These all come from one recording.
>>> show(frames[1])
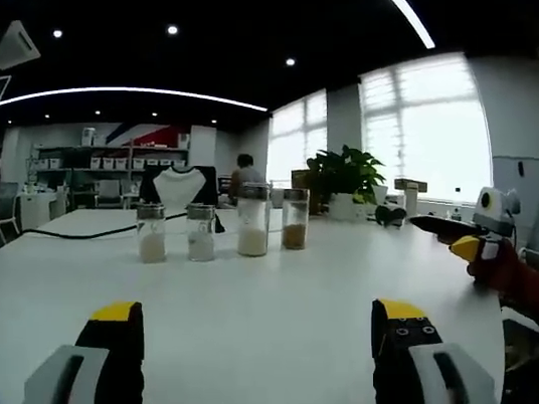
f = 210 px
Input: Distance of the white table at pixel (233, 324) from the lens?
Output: Approximately 6.3 inches.
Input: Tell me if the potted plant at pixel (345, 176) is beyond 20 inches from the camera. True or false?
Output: True
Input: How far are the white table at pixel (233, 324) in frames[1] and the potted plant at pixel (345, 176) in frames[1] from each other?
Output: I'd say 35.5 inches.
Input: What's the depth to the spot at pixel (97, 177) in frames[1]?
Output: Roughly 145.2 inches from the viewpoint.
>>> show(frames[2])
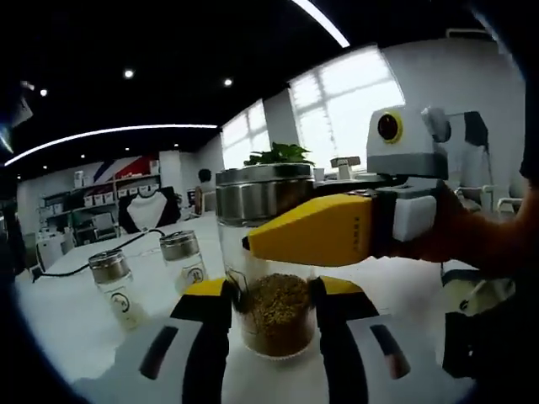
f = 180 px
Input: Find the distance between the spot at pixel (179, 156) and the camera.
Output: About 191.4 inches.
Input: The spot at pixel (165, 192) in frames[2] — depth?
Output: Around 41.0 inches.
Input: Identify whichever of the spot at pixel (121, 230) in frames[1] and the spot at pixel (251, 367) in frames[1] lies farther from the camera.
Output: The spot at pixel (121, 230) in frames[1] is the farther one.
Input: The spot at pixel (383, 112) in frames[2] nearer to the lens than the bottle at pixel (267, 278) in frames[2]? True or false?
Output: False
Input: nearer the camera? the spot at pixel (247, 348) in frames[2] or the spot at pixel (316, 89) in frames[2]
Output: The nearer one is the spot at pixel (247, 348) in frames[2].
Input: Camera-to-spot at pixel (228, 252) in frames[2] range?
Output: The camera is 3.5 inches from the spot at pixel (228, 252) in frames[2].
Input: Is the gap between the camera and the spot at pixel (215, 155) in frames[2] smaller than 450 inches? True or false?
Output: True
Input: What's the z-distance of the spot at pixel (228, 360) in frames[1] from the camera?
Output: 4.4 inches, roughly.
